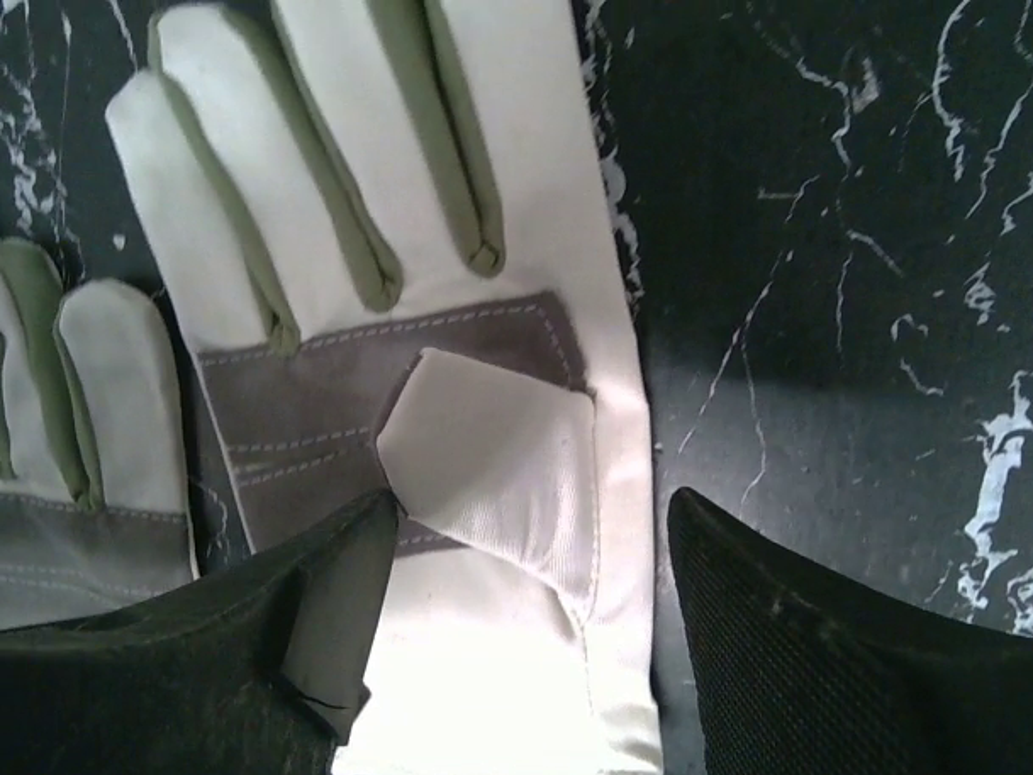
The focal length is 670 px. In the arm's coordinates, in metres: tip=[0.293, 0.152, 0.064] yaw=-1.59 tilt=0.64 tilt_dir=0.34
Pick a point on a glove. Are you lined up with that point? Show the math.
Glove: at (375, 212)
Going straight down, the gripper lands at: (555, 470)
Offset right in the image ≈ -0.052 m
Offset up in the image ≈ 0.063 m
Image right, in the arm's axes = (cos(yaw), sin(yaw)) = (cos(-1.59), sin(-1.59)) = (-0.019, -1.000)
Image up, in the arm's axes = (-sin(yaw), cos(yaw)) = (1.000, -0.019)
Move = offset right × image right + offset up × image up = -0.052 × (-0.019, -1.000) + 0.063 × (1.000, -0.019) = (0.064, 0.051) m
Goal = tip + move = (0.293, 0.152) + (0.064, 0.051) = (0.357, 0.203) m
Length of the move = √(0.064² + 0.051²) = 0.082 m
Lined up (within 0.02 m)? 0.082 ≥ 0.02, so no
